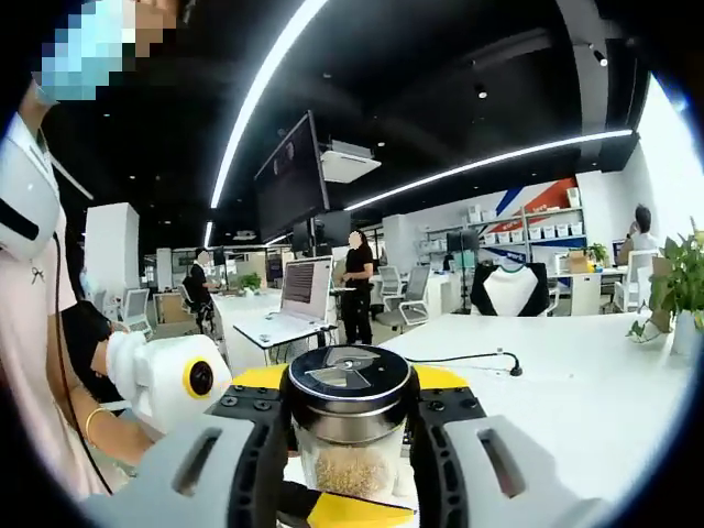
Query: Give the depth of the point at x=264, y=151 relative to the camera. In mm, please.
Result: Approximately 3105 mm
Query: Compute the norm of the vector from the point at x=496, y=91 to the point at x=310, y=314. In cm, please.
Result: Approximately 300.2 cm
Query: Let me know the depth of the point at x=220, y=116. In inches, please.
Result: Approximately 81.3 in
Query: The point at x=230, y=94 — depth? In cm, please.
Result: Approximately 176.3 cm
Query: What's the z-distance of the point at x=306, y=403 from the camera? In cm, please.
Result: Approximately 7.4 cm
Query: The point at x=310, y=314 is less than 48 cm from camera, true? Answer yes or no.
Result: No
